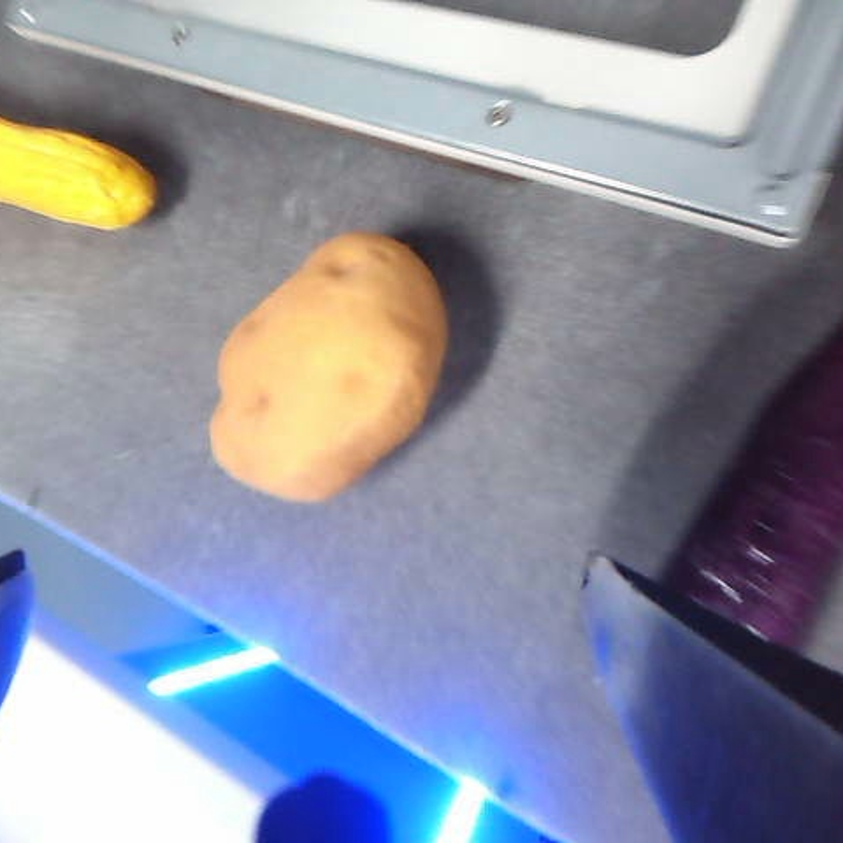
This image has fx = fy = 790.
Q1. Find a yellow corn cob and give the pixel.
A1. (25,162)

